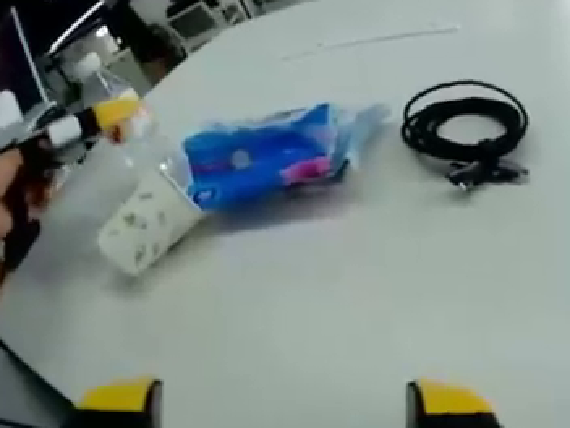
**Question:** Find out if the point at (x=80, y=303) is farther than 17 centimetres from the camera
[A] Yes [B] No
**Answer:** A

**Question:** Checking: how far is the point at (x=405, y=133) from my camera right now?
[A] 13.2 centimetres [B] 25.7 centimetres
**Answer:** B

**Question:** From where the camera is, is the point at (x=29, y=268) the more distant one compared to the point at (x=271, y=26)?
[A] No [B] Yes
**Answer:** A

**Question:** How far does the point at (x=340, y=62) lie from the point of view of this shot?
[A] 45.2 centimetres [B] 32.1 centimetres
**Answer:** A

